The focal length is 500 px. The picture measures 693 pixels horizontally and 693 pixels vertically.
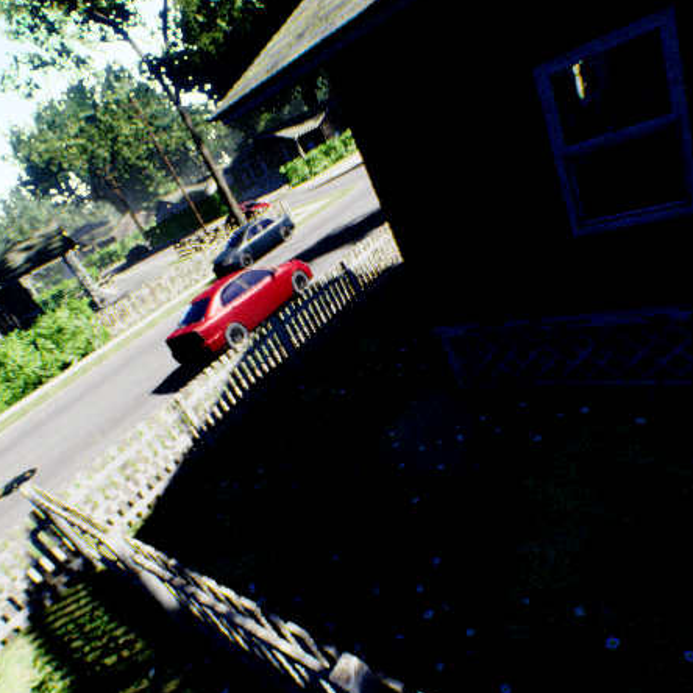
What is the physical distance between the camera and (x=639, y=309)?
5181 millimetres

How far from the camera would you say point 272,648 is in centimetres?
318

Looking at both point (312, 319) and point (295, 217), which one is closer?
point (312, 319)

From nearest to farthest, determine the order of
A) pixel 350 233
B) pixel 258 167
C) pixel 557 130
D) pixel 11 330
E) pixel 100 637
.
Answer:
pixel 557 130 < pixel 100 637 < pixel 350 233 < pixel 11 330 < pixel 258 167

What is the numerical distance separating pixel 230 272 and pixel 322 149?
126 ft

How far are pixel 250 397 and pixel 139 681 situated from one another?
518 centimetres

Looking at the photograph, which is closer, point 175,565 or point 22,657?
point 175,565

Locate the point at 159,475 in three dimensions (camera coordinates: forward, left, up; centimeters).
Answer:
(807, 312, -216)

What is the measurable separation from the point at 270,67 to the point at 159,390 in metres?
10.4

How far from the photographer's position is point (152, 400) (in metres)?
13.0

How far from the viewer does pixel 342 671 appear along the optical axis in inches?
96.3

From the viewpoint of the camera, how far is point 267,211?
1308 inches

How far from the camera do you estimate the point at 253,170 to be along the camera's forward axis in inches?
2981

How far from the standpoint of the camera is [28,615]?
21.9 ft

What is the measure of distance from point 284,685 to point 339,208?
1020 inches

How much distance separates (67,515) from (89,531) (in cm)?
82

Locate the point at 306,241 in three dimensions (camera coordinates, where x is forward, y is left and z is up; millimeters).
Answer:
(23366, 1921, 4788)

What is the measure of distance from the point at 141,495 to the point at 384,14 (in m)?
7.79

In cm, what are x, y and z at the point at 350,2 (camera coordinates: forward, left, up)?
(429, -1, 281)

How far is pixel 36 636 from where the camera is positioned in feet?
20.9

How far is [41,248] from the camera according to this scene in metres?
36.4

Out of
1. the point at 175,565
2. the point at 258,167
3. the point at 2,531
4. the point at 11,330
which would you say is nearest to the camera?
the point at 175,565

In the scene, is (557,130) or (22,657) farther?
(22,657)
